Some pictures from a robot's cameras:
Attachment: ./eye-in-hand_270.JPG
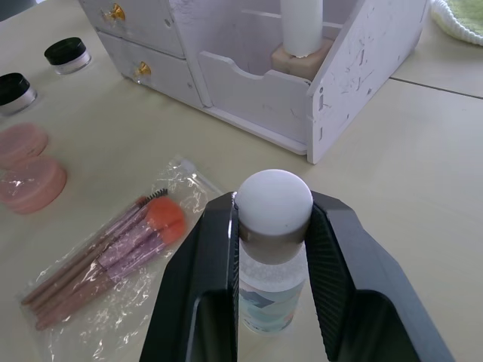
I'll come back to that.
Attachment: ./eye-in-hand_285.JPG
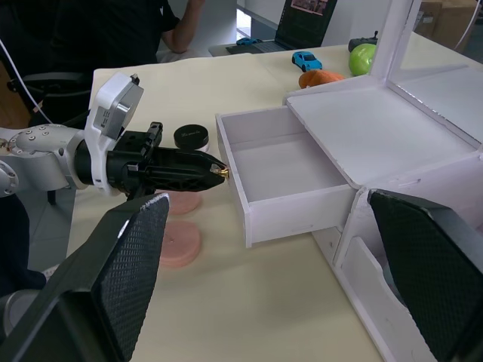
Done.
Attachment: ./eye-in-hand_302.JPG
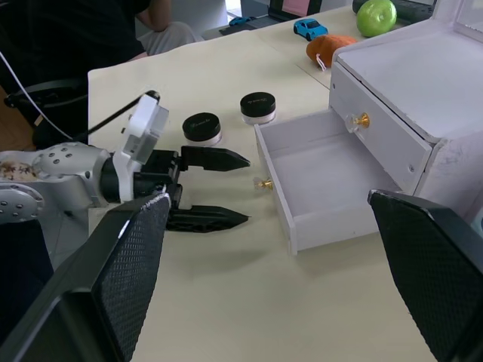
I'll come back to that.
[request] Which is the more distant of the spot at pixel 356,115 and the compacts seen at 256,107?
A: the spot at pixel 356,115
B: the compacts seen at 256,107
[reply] B
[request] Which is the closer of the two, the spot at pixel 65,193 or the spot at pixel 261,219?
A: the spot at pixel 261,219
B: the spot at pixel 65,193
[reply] B
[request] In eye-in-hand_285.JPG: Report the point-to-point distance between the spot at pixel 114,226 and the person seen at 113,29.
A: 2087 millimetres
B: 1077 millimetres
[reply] B
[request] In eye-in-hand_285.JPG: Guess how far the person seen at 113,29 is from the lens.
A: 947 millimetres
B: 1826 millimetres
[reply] A
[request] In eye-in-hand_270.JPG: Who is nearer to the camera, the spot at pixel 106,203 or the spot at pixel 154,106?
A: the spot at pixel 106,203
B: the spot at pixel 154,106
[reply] A
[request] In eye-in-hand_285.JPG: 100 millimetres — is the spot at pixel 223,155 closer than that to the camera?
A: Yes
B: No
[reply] B
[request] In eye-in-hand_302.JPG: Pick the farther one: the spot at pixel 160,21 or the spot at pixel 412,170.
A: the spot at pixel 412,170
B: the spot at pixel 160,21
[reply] B
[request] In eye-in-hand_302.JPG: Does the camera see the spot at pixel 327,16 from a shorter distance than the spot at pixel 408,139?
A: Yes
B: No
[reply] B
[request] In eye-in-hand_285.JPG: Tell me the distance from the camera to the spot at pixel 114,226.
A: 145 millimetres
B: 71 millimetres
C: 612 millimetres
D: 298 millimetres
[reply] B
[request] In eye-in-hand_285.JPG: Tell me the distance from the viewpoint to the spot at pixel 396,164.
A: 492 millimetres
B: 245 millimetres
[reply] B
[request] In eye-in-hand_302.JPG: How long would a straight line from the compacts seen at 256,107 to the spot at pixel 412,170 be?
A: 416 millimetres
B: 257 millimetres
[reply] B
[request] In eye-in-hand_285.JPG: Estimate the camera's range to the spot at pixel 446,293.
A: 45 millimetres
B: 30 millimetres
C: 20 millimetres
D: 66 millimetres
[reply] D
